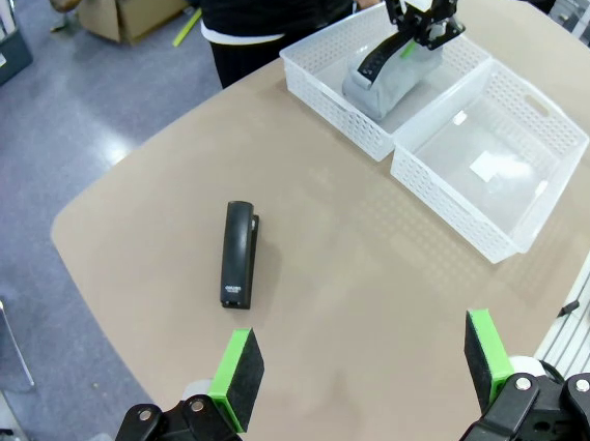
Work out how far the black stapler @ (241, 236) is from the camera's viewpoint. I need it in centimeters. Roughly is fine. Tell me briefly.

The black stapler @ (241, 236) is at a depth of 40 cm.

